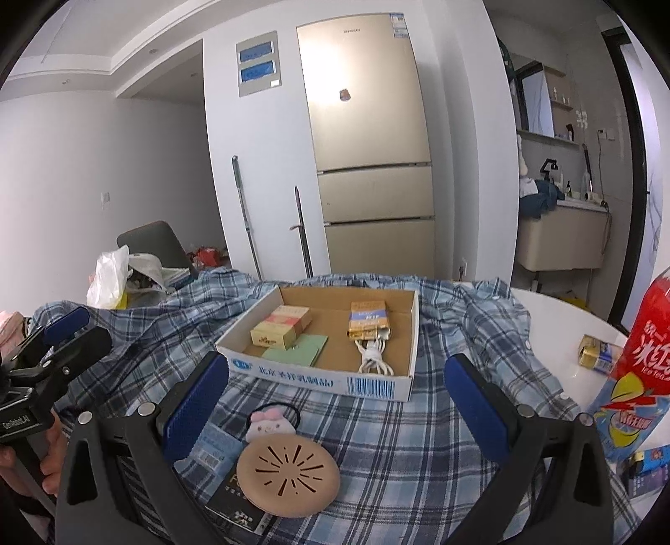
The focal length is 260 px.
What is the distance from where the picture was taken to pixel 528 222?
107.3 cm

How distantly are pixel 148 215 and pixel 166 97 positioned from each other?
5.242 ft

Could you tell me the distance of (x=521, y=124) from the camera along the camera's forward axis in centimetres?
118.4

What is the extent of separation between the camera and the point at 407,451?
188 millimetres

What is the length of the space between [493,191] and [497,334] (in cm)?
111.5

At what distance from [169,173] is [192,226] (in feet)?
2.641

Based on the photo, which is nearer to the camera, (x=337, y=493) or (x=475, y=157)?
(x=337, y=493)

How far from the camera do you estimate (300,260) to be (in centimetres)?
186.9

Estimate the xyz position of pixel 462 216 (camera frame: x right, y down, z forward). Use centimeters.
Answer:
(77.8, -38.4, 139.2)

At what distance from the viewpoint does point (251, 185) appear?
5.543 feet

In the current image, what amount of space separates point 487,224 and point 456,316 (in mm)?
1042

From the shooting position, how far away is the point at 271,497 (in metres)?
0.130

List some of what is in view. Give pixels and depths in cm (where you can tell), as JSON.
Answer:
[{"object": "round tan disc", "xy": [288, 478], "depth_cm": 15.2}, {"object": "gold pack", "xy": [597, 354]}, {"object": "blue plaid shirt", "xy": [398, 440], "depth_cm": 20.0}, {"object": "red soda bottle", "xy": [637, 365]}, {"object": "blue tissue pack", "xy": [214, 453], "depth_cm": 17.2}, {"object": "pink plush hair tie", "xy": [270, 424]}]

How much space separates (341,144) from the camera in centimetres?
103.6

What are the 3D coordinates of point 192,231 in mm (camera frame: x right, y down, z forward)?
(-1909, -651, 3066)

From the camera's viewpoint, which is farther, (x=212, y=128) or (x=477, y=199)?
(x=212, y=128)

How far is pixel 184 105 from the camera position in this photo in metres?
2.524

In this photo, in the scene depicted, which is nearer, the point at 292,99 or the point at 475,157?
the point at 475,157
